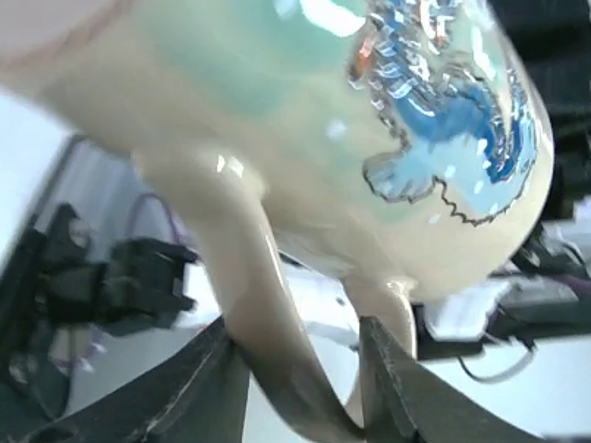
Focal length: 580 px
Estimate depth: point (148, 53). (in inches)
3.6

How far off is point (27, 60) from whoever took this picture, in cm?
9.1

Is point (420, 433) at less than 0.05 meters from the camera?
No

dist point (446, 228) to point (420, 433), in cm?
8.1

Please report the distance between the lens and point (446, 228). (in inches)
5.7

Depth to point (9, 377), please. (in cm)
50.5

